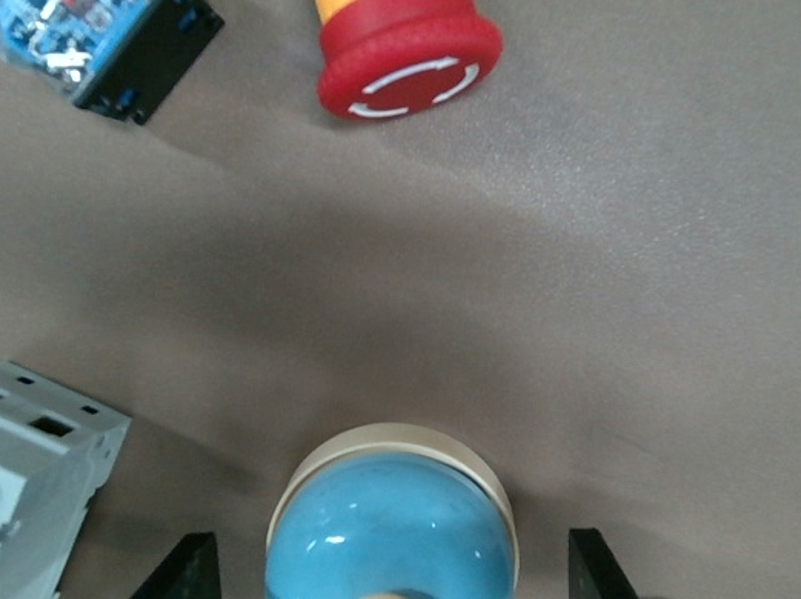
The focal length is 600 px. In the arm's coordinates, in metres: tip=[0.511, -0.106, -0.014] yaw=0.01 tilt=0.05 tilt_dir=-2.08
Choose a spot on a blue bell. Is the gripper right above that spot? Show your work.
Blue bell: pixel (391, 561)
Where the gripper would land: (393, 541)
Error right in the picture ≈ 0.003 m
Error up in the picture ≈ 0.018 m (measured in the arm's xy plane; from this camera angle, the point appears below the landing spot)
Picture right, in the arm's axes = (cos(yaw), sin(yaw)) = (cos(0.01), sin(0.01)) = (1.000, 0.010)
Picture up, in the arm's axes = (-sin(yaw), cos(yaw)) = (-0.010, 1.000)
Move = error right * picture right + error up * picture up = 0.003 * (1.000, 0.010) + 0.018 * (-0.010, 1.000) = (0.003, 0.018) m
Goal = tip + move = (0.511, -0.106) + (0.003, 0.018) = (0.514, -0.088) m
Distance to move = sqrt(0.003^2 + 0.018^2) = 0.018 m
Lined up (within 0.02 m)? 0.018 < 0.02, so yes
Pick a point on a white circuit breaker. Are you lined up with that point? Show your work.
White circuit breaker: pixel (6, 452)
Where the gripper would land: (393, 541)
Error right in the picture ≈ -0.074 m
Error up in the picture ≈ 0.042 m
Picture right, in the arm's axes = (cos(yaw), sin(yaw)) = (cos(0.01), sin(0.01)) = (1.000, 0.010)
Picture up, in the arm's axes = (-sin(yaw), cos(yaw)) = (-0.010, 1.000)
Move = error right * picture right + error up * picture up = -0.074 * (1.000, 0.010) + 0.042 * (-0.010, 1.000) = (-0.074, 0.041) m
Goal = tip + move = (0.511, -0.106) + (-0.074, 0.041) = (0.437, -0.065) m
Distance to move = sqrt((-0.074)^2 + 0.041^2) = 0.085 m
Lined up (within 0.02 m)? 0.085 >= 0.02, so no
